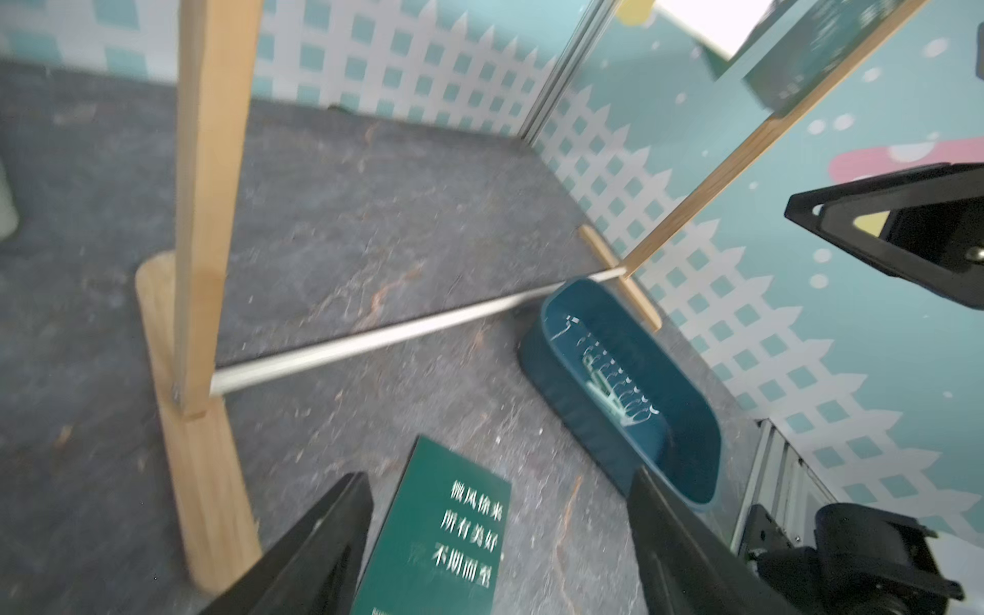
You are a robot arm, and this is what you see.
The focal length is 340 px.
- In this wrist-cam shot, is the blue tray at (623, 398) on the left or the right side of the fingers? Answer in a sentence.
- To reach the blue tray at (623, 398), the hand has to go right.
- In this wrist-cam shot, is the green postcard at (432, 571) on the left or the right side of the fingers? Answer in a sentence.
- To reach the green postcard at (432, 571), the hand has to go left.
- In this wrist-cam shot, is the white rod at (237, 376) on the left or the right side of the fingers? Answer in a sentence.
- To reach the white rod at (237, 376), the hand has to go left.
- Question for the scene: gripper goes 100mm ahead in its facing direction — is the blue tray at (623, 398) still beyond it? (Y/N)
- Y
- Moving forward 32mm along where it's aimed, does the hand stay short of the green postcard at (432, 571)? (Y/N)
- Y
